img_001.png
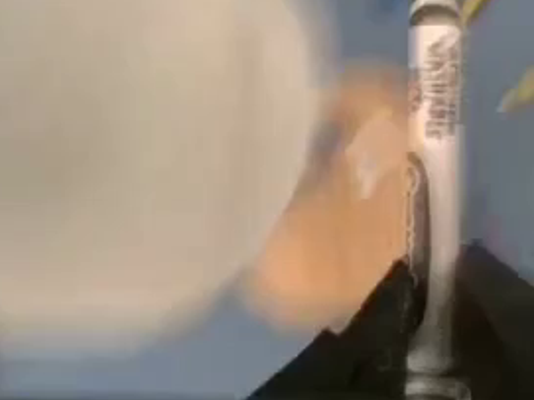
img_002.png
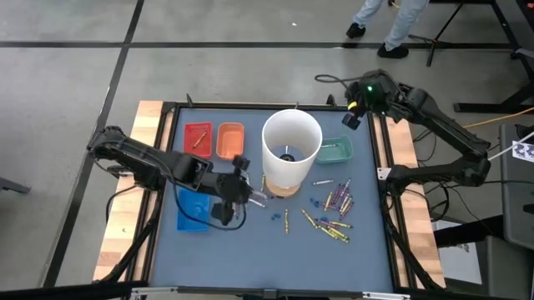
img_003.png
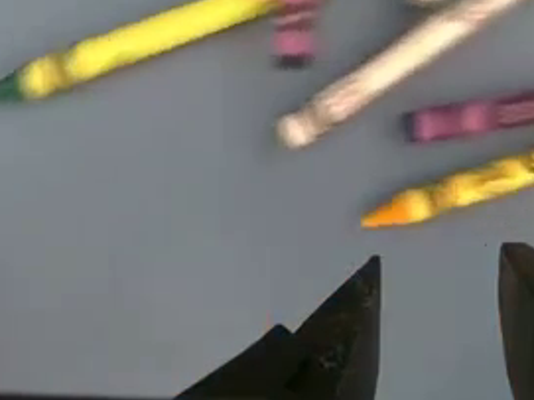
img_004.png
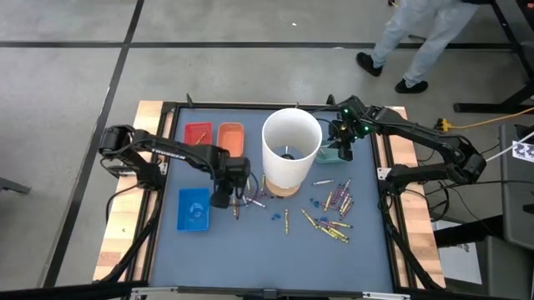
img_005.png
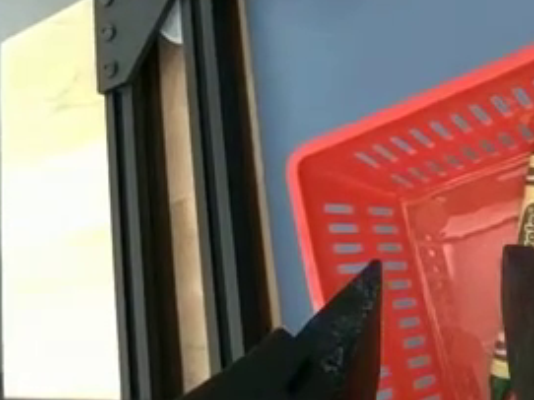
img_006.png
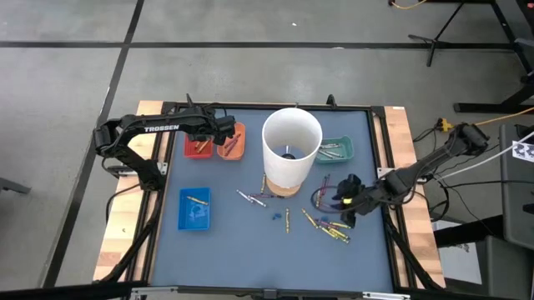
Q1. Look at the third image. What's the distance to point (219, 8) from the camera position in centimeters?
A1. About 15.4 cm from the camera.

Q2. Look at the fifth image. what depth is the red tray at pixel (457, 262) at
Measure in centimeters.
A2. Close to 23.6 cm.

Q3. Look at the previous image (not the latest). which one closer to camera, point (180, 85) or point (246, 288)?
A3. That would be point (246, 288).

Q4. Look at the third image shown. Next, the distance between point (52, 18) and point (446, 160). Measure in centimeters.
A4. 10.4 cm or so.

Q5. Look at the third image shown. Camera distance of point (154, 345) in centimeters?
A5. It's about 17.7 cm away.

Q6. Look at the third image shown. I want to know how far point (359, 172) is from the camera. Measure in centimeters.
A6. That's 16.3 cm.

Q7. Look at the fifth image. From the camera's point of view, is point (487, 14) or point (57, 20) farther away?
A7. Point (57, 20) is the farther one.

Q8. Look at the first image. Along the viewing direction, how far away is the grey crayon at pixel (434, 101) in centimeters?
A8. The grey crayon at pixel (434, 101) sits about 9.5 cm away.

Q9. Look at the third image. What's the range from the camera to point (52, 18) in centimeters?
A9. Point (52, 18) sits about 16.3 cm away.

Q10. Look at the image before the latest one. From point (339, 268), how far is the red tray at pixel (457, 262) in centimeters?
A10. Roughly 5.1 cm.

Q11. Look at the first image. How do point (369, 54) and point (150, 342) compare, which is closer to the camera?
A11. Pretty sure it's point (369, 54).

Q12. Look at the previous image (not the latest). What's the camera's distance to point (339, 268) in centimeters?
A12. Looks like 21.6 cm.

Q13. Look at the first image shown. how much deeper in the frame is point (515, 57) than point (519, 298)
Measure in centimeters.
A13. Looks like 25.6 cm.

